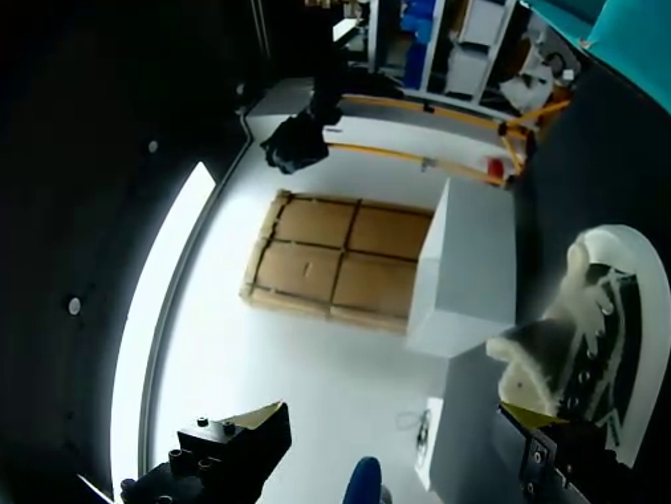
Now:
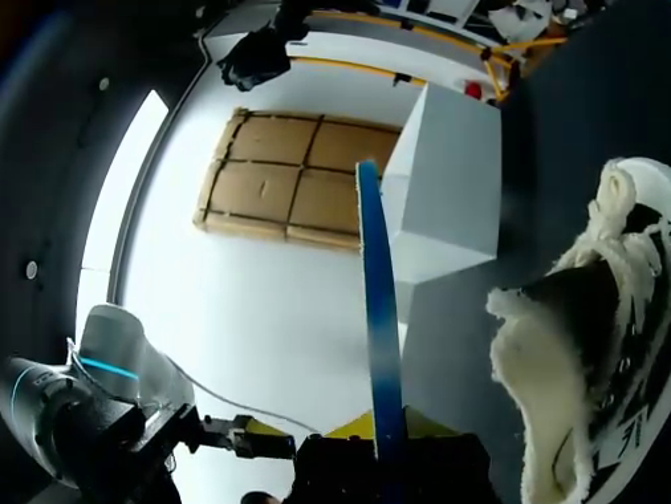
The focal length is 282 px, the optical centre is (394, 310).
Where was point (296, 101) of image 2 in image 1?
[334, 186]
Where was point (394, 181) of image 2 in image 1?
[427, 263]
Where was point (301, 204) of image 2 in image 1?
[343, 286]
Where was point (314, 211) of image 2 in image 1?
[356, 292]
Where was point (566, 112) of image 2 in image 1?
[560, 191]
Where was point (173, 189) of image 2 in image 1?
[219, 261]
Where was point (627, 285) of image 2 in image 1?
[581, 324]
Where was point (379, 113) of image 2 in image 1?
[411, 197]
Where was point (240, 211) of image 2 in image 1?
[285, 289]
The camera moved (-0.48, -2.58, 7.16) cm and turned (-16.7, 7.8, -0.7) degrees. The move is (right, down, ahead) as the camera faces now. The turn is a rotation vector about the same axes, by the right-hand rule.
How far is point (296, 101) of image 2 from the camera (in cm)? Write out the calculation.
In image 1: (334, 186)
Lens distortion: too large to triangulate
Depth by eye ≈ 140.2 cm
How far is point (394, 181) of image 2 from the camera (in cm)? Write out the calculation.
In image 1: (427, 263)
Lens distortion: too large to triangulate
Depth by eye ≈ 70.7 cm
